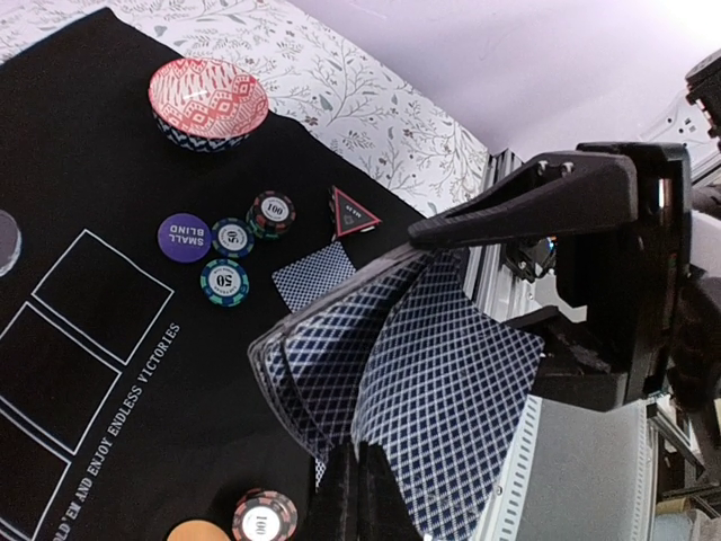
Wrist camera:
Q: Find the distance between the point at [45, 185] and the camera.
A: Close to 0.250 m.
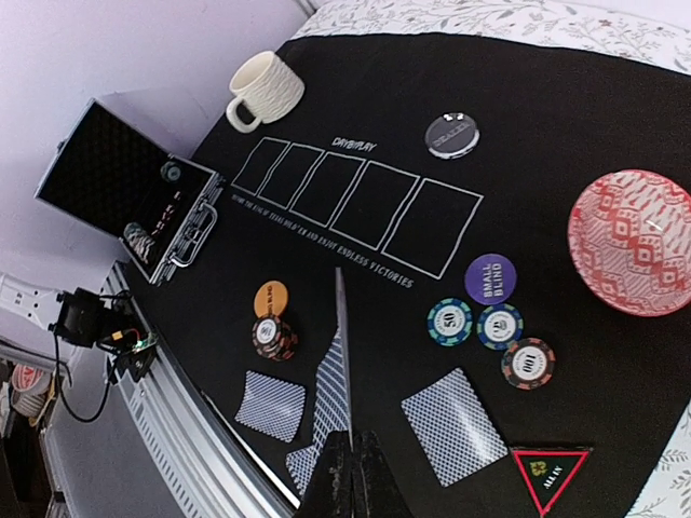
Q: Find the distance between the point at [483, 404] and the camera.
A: Close to 0.270 m.
